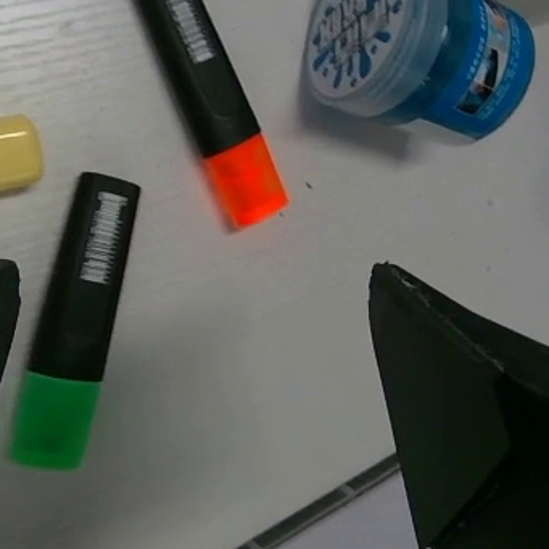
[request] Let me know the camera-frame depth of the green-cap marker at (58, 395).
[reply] about 21.8 cm
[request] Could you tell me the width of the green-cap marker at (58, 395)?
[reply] about 2.6 cm
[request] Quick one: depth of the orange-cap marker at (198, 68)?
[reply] about 23.9 cm
